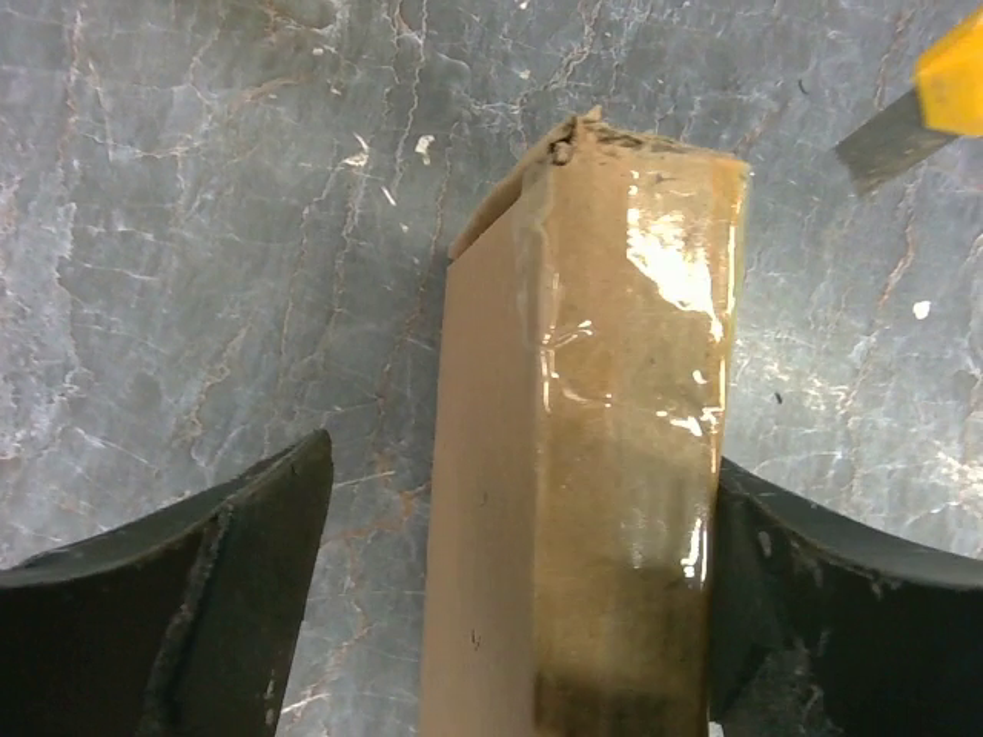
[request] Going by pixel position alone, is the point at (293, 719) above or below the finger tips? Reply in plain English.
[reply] The point at (293, 719) appears below the finger tips in the 2D image.
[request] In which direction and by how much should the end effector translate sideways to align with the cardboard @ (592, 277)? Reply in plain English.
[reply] It comes to 17 millimetres to the right.
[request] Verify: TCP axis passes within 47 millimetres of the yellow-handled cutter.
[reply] No.
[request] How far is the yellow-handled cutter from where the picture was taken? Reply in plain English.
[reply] Maybe 103 millimetres.
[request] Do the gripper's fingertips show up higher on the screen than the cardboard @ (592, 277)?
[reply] No.
